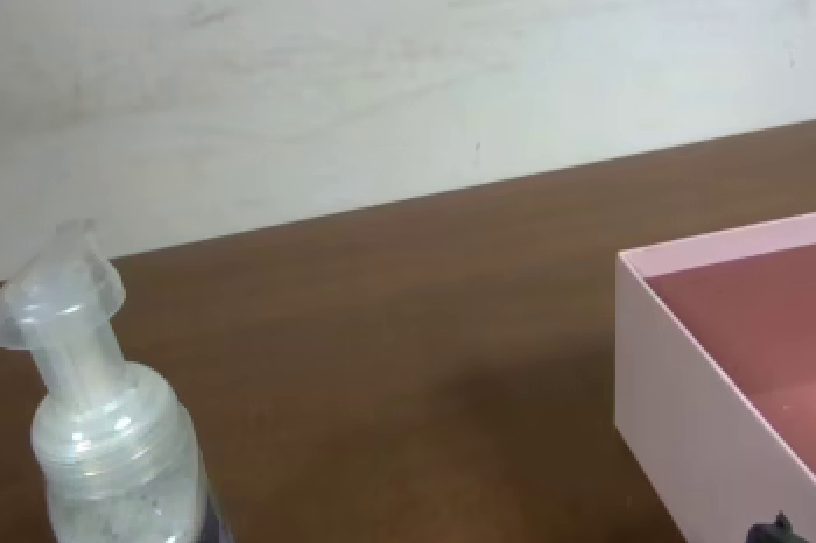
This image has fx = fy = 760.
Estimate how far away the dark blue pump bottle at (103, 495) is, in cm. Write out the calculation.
Actual span ≈ 4.2 cm
Edge pixels: (50, 515), (201, 460)
Span in pixels = √((201 - 50)² + (515 - 460)²) = 161 px
Depth = focal length · actual span / span in pixels = 760 · 4.2 / 161 = 19.8 cm
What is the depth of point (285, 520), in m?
0.34
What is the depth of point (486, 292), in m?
0.48
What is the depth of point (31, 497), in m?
0.38
